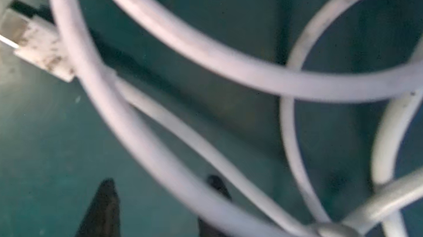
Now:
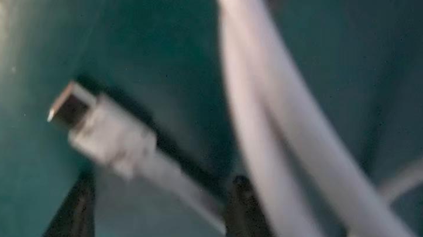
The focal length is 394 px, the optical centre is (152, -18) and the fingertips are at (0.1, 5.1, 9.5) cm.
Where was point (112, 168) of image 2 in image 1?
[52, 71]
